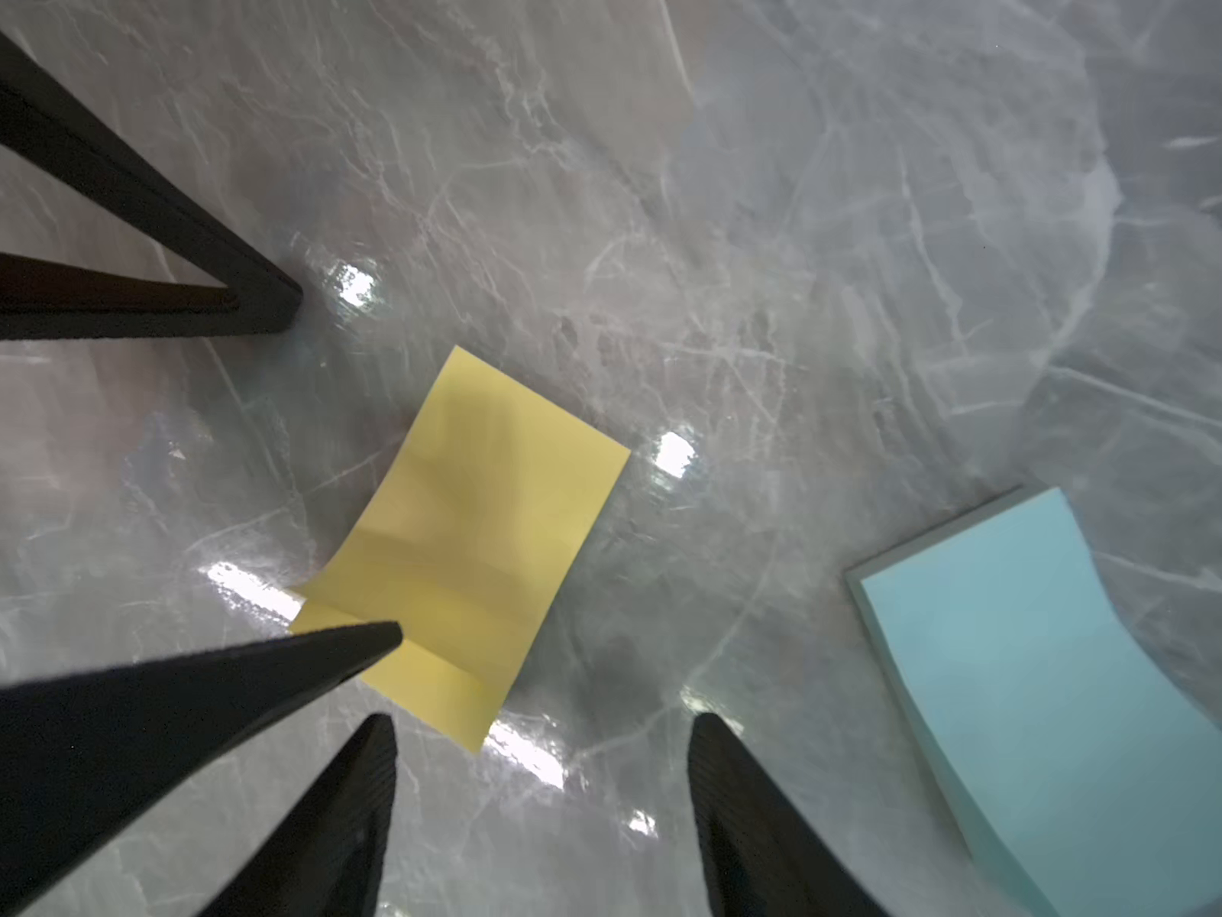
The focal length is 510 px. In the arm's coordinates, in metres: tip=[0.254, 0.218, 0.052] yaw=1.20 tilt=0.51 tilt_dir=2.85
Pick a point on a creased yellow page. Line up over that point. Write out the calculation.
Creased yellow page: at (454, 558)
Where the gripper would land: (554, 660)
Gap right in the picture ≈ -0.024 m
Gap up in the picture ≈ 0.026 m
Picture right, in the arm's axes = (cos(yaw), sin(yaw)) = (cos(1.20), sin(1.20)) = (0.362, 0.932)
Picture up, in the arm's axes = (-sin(yaw), cos(yaw)) = (-0.932, 0.362)
Move = gap right × picture right + gap up × picture up = -0.024 × (0.362, 0.932) + 0.026 × (-0.932, 0.362) = (-0.033, -0.013) m
Target = tip + move = (0.254, 0.218) + (-0.033, -0.013) = (0.221, 0.205) m
Length of the move = √((-0.033)² + (-0.013)²) = 0.035 m
Lined up already (within 0.02 m)? 0.035 ≥ 0.02, so no
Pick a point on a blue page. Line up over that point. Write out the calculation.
Blue page: at (1121, 813)
Where the gripper would land: (554, 660)
Gap right in the picture ≈ 0.121 m
Gap up in the picture ≈ -0.021 m
Picture right, in the arm's axes = (cos(yaw), sin(yaw)) = (cos(1.20), sin(1.20)) = (0.362, 0.932)
Picture up, in the arm's axes = (-sin(yaw), cos(yaw)) = (-0.932, 0.362)
Move = gap right × picture right + gap up × picture up = 0.121 × (0.362, 0.932) + (-0.021) × (-0.932, 0.362) = (0.063, 0.105) m
Target = tip + move = (0.254, 0.218) + (0.063, 0.105) = (0.317, 0.323) m
Length of the move = √(0.063² + 0.105²) = 0.122 m
Lined up already (within 0.02 m)? 0.122 ≥ 0.02, so no
